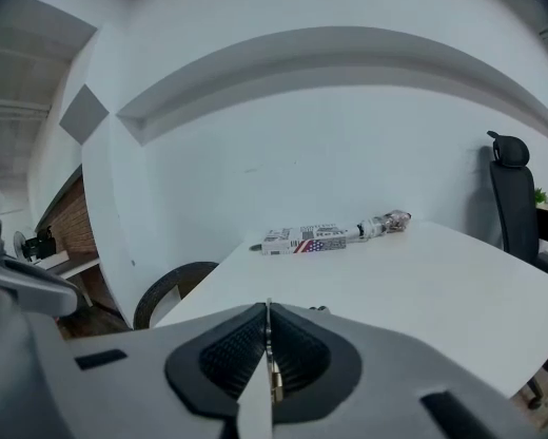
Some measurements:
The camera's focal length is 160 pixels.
how much further back is the spot at pixel (x=327, y=107) compared to the spot at pixel (x=226, y=277)
15.0 cm.
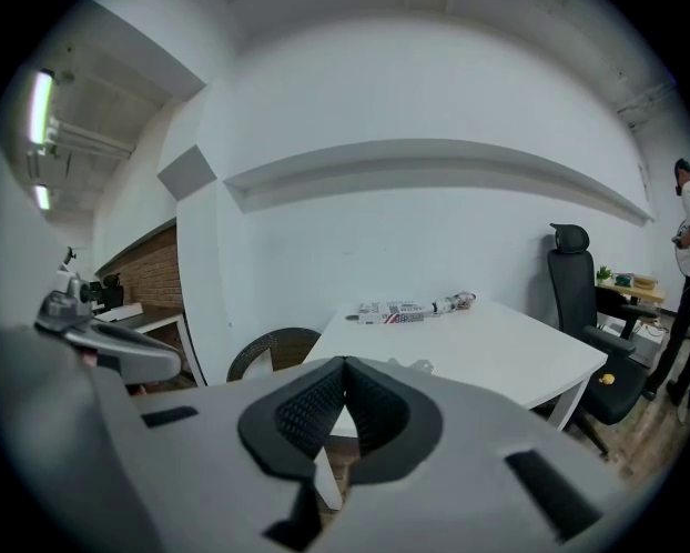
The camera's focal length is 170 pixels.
how much further back is the spot at pixel (x=361, y=268) compared to the spot at pixel (x=388, y=327)
19.9 cm.
